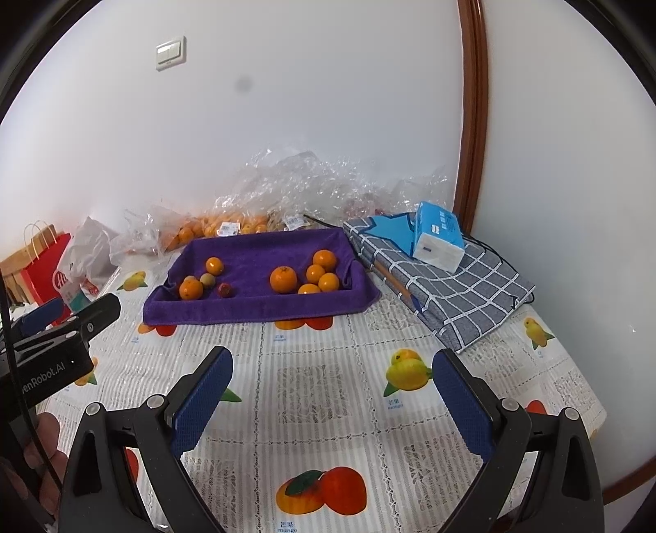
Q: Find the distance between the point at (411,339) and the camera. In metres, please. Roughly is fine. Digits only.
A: 0.32
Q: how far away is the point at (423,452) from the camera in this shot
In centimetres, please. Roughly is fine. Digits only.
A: 20
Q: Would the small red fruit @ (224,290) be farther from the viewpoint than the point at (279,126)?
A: no
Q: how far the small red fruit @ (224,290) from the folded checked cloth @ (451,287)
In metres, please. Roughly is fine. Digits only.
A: 0.36
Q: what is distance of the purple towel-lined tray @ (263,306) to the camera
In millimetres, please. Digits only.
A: 337
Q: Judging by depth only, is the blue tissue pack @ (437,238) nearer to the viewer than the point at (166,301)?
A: no
